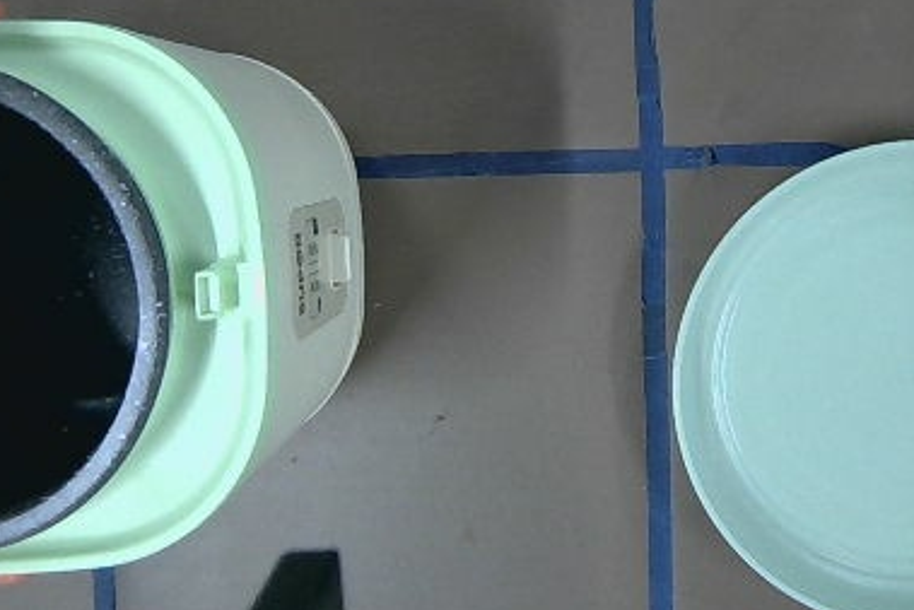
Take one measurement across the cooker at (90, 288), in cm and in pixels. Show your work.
Physical size ≈ 15.9 cm
Edges: (90, 25), (90, 567)
Size in the image = 567 - 25 = 542 px
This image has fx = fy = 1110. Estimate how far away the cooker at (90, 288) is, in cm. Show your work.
Depth = focal length * physical size / size in the image = 1110 * 15.9 / 542 = 32.6 cm
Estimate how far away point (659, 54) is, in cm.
47.7
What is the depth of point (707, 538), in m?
0.484
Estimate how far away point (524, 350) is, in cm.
48.5
